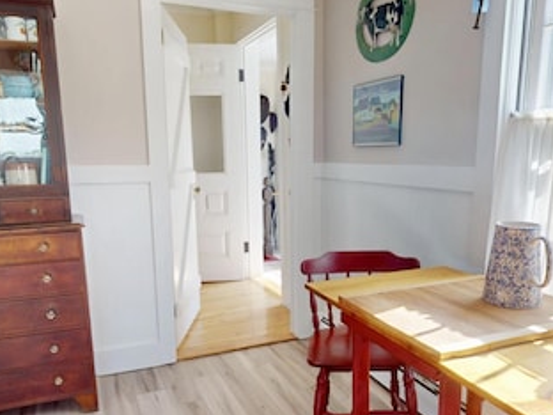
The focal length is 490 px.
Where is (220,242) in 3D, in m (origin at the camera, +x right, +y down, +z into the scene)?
(-0.48, 0.33, 4.49)

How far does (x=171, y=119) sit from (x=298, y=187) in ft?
2.71

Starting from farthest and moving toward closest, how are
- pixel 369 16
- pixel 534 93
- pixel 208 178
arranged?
pixel 208 178, pixel 369 16, pixel 534 93

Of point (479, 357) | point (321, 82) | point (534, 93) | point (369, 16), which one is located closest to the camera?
point (479, 357)

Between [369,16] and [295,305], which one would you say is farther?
[295,305]

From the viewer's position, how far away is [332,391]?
8.00 feet

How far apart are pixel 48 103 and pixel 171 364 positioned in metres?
1.48

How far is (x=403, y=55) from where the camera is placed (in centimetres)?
220

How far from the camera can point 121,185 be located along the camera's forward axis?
2.65 m

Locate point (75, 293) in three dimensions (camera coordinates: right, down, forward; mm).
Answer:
(-862, 384, 2212)

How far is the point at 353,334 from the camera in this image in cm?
142

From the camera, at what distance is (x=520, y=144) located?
161cm

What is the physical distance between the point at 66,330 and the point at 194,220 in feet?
4.61

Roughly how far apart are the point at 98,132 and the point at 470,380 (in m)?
2.21

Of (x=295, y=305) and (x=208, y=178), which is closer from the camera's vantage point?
(x=295, y=305)

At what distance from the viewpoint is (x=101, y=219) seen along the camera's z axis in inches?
104

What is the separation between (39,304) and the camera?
7.10ft

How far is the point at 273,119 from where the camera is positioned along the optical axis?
17.7 feet

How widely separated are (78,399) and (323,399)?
120 centimetres

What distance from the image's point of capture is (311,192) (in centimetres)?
302

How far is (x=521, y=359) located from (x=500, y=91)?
1021 mm

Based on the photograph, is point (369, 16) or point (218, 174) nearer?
point (369, 16)

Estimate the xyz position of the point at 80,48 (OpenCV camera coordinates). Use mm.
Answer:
(-914, -739, 2529)
